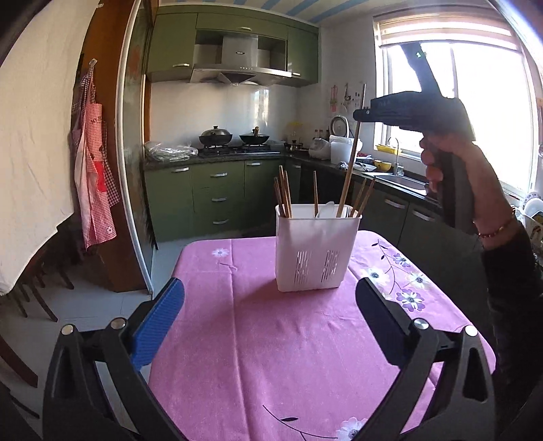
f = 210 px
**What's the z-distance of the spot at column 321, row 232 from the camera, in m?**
About 0.33 metres

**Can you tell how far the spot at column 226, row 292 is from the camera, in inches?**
About 15 inches

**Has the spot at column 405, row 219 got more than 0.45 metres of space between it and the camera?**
Yes

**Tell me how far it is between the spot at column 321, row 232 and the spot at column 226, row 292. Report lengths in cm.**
About 21 centimetres

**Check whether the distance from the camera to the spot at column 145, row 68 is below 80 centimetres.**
No

